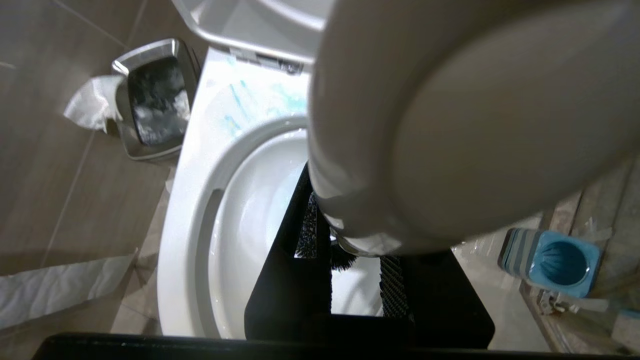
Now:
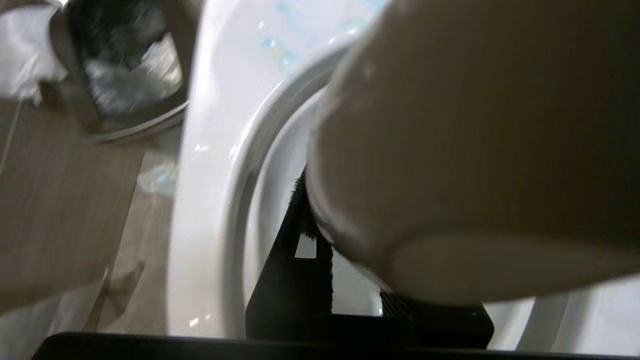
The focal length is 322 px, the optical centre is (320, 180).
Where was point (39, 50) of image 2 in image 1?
[109, 101]
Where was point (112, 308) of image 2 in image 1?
[137, 279]
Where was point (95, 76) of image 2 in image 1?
[140, 117]
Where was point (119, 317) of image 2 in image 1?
[142, 287]
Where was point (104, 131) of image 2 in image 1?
[141, 153]
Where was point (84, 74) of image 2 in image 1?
[133, 117]
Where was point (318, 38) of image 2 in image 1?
[254, 118]
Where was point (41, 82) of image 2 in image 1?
[108, 119]
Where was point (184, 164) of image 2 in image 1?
[176, 182]
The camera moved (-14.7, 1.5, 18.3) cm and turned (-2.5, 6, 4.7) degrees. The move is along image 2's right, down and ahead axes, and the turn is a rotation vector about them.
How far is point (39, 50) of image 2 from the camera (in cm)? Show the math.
Match in image 1: (109, 101)
Lens distortion: small
With the camera's turn undone = (109, 101) rotated by (2.5, -6, -4.7) degrees = (47, 100)
Disparity in y = 100 - 50 = 50 px
Pixels from centre = 100 - 180 = -80 px
Depth = (focal length · move down - pixels from centre · move ahead) / disparity = (322 · 1.5 - (-80) · 18.3) / 50 = (483 - (-1464)) / 50 = 1947 / 50 = 38.9 cm
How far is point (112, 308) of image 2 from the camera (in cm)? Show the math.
Match in image 1: (137, 279)
Lens distortion: small
With the camera's turn undone = (137, 279) rotated by (2.5, -6, -4.7) degrees = (101, 287)
Disparity in y = 287 - 308 = -21 px
Pixels from centre = 287 - 180 = 107 px
Depth = (focal length · move down - pixels from centre · move ahead) / disparity = (322 · 1.5 - 107 · 18.3) / (-21) = (483 - 1958.1) / (-21) = -1475.1 / (-21) = 70.2 cm
